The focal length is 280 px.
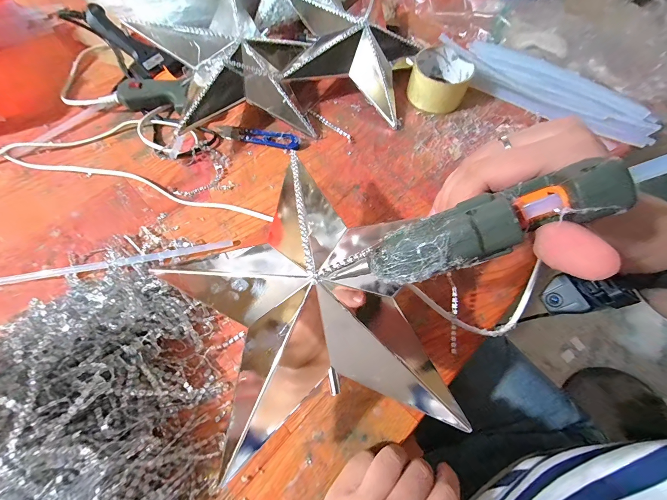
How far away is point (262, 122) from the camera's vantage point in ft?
1.270

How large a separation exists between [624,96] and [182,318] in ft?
2.107

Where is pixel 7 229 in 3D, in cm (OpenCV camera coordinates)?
(-37.4, -2.3, 32.1)

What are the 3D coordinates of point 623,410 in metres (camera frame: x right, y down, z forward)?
(0.917, 0.505, 0.883)

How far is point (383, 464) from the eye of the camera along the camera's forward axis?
20.5 centimetres

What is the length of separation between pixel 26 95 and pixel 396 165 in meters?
0.539

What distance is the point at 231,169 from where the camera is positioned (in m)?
0.356

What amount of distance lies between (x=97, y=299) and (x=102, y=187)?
0.175m

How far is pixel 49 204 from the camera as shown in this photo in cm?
33.5

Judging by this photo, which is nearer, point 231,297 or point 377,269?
point 377,269

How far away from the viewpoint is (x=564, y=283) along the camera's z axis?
0.223m

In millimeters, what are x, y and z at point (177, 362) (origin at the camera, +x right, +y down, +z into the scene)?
(-143, 103, 257)

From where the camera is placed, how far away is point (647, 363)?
3.070 ft

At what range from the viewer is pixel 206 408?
0.826ft

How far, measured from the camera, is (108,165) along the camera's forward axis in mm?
354

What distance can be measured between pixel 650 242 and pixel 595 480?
14.8cm

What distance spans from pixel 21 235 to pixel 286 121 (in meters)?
0.335

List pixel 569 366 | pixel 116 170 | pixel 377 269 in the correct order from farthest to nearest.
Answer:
pixel 569 366
pixel 116 170
pixel 377 269

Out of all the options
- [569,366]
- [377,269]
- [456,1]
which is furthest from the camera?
[569,366]

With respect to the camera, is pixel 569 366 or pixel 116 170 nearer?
pixel 116 170

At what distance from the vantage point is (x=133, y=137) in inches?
14.69

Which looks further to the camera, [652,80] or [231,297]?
[652,80]

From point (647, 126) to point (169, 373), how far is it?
644 millimetres
